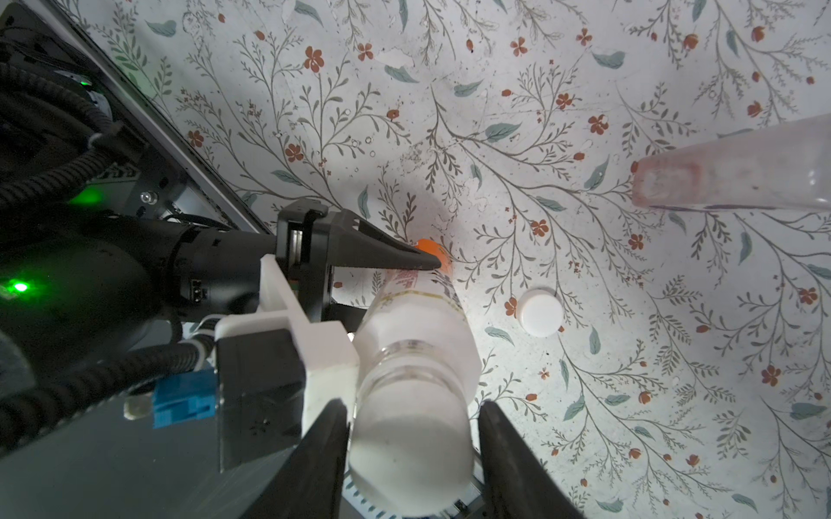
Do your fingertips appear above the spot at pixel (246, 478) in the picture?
yes
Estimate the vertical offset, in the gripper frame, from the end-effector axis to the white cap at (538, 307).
0.070 meters down
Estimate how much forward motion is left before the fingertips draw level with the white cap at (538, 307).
about 0.154 meters
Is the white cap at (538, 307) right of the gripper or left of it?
right
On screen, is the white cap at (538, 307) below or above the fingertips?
above
